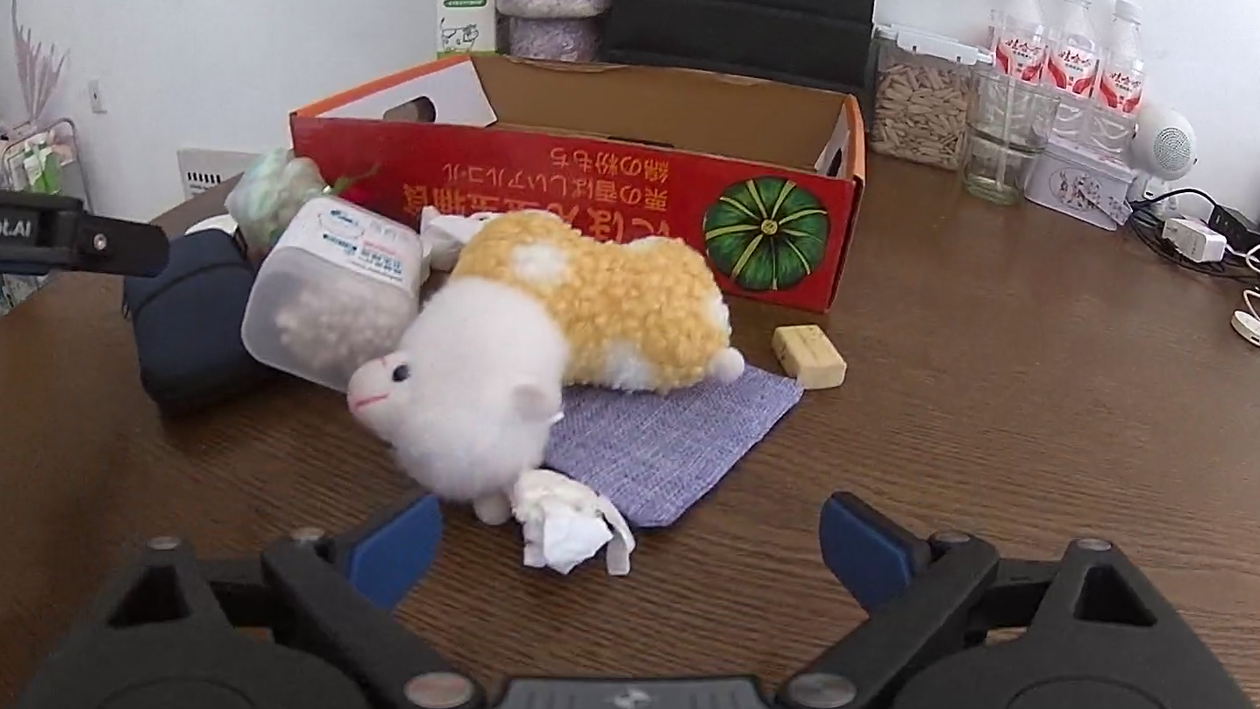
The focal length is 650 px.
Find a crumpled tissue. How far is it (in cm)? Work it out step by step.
Position in the image: (565, 521)
Endpoints: (511, 511), (635, 542)
Span in the image = sqrt((635 - 511)**2 + (542 - 511)**2) = 128 px
Physical span ~ 3.6 cm
Depth = focal length * physical span / span in the image = 650 * 3.6 / 128 = 18.3 cm
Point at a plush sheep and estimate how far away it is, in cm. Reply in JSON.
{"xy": [544, 343], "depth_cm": 19.7}
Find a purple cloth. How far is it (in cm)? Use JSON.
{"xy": [677, 439], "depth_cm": 22.4}
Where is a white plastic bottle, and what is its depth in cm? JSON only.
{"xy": [335, 298], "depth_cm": 21.2}
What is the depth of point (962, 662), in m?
0.055
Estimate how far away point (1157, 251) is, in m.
0.449
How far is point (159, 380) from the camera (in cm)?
20.5
